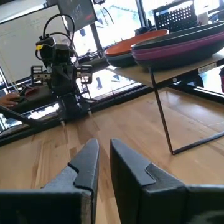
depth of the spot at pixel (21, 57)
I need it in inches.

101.8 in

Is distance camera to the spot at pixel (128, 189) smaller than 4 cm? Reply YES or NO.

NO

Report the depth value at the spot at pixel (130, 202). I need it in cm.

7.3 cm

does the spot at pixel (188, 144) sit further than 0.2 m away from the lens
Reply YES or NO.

YES

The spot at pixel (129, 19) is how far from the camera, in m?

2.644 m

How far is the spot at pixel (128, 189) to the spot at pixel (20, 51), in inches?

114.3 in

